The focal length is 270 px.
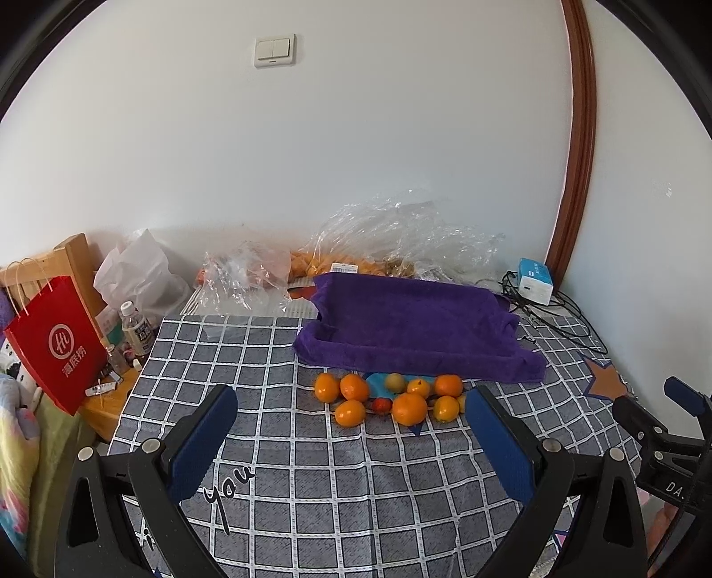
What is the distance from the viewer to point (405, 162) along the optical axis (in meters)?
0.54

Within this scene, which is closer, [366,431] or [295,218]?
[366,431]

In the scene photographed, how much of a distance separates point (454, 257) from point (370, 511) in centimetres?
54.0

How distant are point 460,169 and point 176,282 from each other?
2.421 feet

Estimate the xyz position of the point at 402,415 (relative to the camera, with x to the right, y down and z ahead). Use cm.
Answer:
(5.8, 12.3, 29.5)

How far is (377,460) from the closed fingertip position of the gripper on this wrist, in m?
0.19

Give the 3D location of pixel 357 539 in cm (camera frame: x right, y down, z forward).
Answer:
(0.6, 22.0, 19.2)

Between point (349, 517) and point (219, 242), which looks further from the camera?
point (219, 242)

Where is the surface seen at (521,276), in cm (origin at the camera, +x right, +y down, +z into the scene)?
(40.6, -7.8, 56.1)

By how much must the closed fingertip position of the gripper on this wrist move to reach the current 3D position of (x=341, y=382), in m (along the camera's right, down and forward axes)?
(-0.011, 0.055, 0.198)

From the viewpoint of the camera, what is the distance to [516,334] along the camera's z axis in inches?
17.70

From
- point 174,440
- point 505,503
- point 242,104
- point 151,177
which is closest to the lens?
point 174,440

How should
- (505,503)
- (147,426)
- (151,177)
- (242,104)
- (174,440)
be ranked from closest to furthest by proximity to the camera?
1. (174,440)
2. (505,503)
3. (147,426)
4. (242,104)
5. (151,177)

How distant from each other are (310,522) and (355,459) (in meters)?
0.09

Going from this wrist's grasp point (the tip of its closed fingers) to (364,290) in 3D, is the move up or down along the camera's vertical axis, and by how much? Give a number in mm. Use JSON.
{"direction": "up", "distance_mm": 70}

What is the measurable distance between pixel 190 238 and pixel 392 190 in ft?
1.70

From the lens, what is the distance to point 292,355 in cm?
38.5

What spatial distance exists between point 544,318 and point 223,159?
2.671ft

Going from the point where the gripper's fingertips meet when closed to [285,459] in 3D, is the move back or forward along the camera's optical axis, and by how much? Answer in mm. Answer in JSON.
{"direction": "forward", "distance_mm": 130}

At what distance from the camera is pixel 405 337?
1.425ft

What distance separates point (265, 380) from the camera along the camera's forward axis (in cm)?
35.2

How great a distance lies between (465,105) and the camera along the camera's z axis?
0.46 metres

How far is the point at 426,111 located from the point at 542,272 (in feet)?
1.56

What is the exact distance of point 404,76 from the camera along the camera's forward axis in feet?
1.41

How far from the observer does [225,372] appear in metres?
0.35

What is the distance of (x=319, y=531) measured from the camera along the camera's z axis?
0.651 feet

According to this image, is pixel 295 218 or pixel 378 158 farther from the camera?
pixel 295 218
